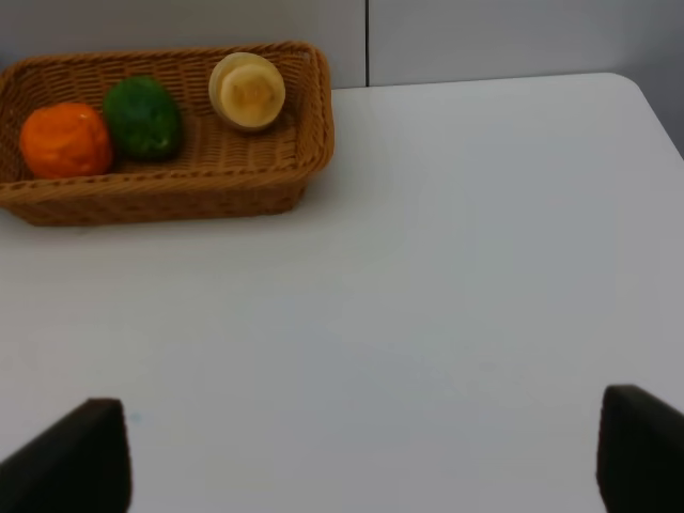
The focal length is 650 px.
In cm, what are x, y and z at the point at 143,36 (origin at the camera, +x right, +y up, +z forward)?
(-19.2, 21.2, 63.1)

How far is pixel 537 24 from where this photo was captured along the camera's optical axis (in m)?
0.650

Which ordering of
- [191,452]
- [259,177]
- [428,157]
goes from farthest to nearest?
[428,157], [259,177], [191,452]

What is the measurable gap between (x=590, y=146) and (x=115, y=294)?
0.435m

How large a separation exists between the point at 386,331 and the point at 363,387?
0.161 ft

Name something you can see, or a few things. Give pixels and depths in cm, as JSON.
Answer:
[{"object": "tan basket", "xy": [172, 195], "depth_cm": 51.2}]

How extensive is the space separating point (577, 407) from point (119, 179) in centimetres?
36.2

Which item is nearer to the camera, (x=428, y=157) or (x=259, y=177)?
(x=259, y=177)

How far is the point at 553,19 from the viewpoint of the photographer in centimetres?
64.8

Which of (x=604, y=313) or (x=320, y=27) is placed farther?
(x=320, y=27)

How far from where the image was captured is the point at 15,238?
21.23 inches

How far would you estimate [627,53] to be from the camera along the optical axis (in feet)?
2.232

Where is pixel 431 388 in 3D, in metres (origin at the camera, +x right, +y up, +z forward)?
(0.058, -0.087, 0.434)

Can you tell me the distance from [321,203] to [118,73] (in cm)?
23.5

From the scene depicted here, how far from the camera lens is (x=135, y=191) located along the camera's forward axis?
0.488 metres

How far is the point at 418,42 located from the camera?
2.153 feet

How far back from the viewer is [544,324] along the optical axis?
0.468 m

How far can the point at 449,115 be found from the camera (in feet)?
2.117
